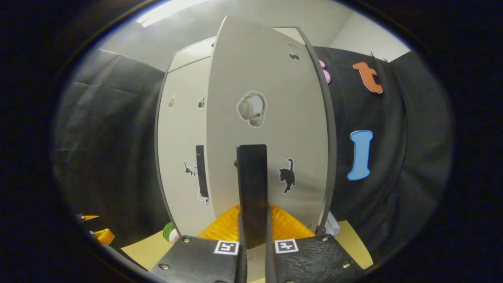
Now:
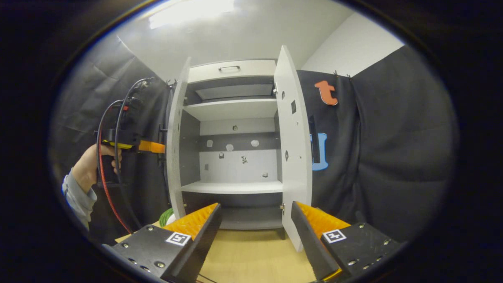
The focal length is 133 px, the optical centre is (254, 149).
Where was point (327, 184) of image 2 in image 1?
[365, 196]
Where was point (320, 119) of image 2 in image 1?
[364, 111]
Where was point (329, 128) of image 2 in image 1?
[375, 124]
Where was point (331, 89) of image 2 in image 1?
[373, 73]
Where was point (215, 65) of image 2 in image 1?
[209, 40]
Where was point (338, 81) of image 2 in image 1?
[377, 64]
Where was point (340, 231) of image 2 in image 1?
on the gripper
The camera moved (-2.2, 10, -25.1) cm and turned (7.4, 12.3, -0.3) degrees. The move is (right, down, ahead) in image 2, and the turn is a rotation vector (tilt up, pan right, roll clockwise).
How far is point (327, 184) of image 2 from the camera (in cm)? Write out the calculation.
Match in image 1: (365, 196)
Lens distortion: too large to triangulate
Estimated depth ~ 88.0 cm
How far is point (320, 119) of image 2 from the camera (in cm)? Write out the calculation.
Match in image 1: (364, 111)
Lens distortion: too large to triangulate
Estimated depth ~ 89.3 cm
